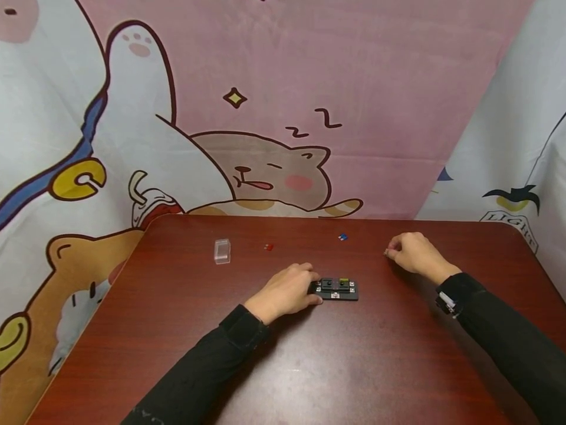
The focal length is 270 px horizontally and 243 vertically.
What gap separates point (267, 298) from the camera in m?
0.474

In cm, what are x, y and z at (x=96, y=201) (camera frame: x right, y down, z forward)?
(-37.3, -2.3, 60.3)

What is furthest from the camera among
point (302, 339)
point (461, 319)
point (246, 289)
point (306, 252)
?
point (306, 252)

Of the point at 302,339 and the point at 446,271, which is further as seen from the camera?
the point at 302,339

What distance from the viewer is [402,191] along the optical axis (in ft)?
2.076

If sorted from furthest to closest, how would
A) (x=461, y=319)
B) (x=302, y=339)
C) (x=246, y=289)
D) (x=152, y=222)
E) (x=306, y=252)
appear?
1. (x=152, y=222)
2. (x=306, y=252)
3. (x=246, y=289)
4. (x=302, y=339)
5. (x=461, y=319)

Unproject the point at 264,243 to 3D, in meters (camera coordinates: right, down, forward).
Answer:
(-0.047, 0.087, 0.712)

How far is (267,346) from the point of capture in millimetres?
534

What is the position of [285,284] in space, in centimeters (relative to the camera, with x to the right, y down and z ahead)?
(0.5, 14.5, 50.1)

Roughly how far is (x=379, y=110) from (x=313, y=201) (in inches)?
11.80

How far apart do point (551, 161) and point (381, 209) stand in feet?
1.213

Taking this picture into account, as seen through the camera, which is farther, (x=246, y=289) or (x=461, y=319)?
(x=246, y=289)

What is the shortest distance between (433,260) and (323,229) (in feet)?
0.991

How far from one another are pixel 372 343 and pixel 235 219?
0.492 meters

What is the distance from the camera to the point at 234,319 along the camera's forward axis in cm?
44.6

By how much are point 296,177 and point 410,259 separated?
1.039 ft

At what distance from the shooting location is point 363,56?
0.400 meters

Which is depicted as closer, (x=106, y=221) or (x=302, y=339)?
(x=302, y=339)

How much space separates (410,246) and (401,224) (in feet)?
0.745

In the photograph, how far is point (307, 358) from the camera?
507 millimetres

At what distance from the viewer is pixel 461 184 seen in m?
0.588

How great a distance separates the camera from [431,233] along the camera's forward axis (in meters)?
0.706

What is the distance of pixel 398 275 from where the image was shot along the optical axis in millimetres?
612
